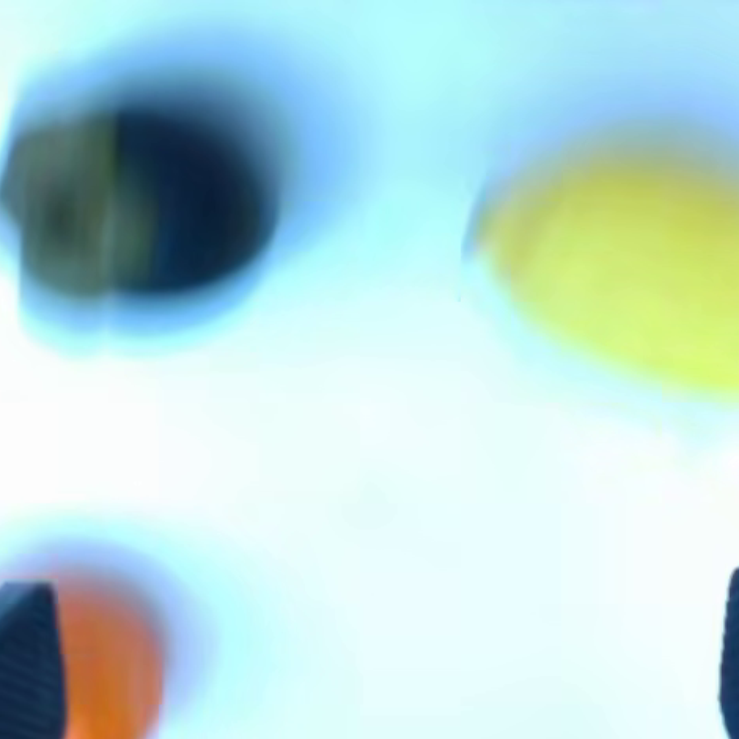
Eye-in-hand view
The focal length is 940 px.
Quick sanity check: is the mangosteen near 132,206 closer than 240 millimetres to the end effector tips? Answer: Yes
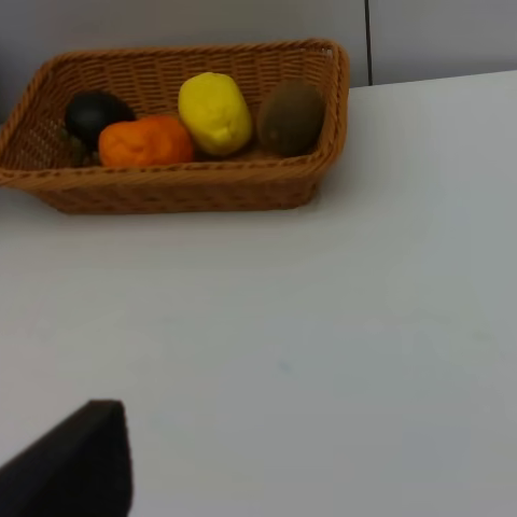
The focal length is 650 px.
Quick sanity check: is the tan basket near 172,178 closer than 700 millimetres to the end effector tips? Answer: Yes
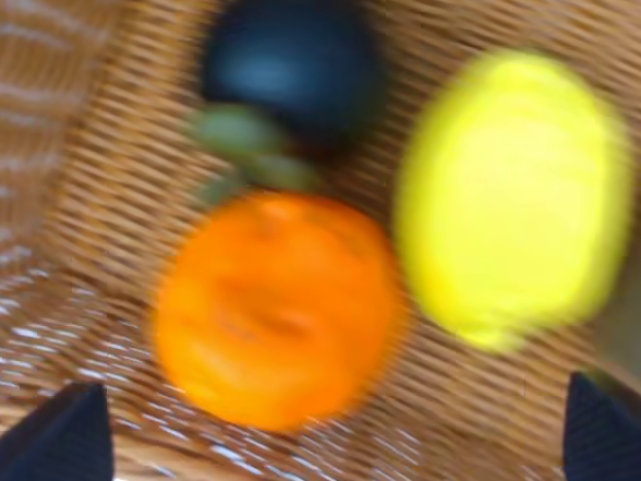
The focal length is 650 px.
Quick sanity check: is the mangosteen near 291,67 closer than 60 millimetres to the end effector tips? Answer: No
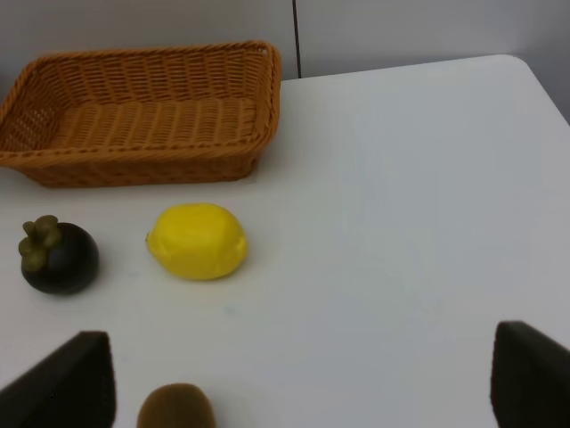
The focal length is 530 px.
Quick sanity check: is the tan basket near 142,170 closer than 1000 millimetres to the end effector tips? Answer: Yes
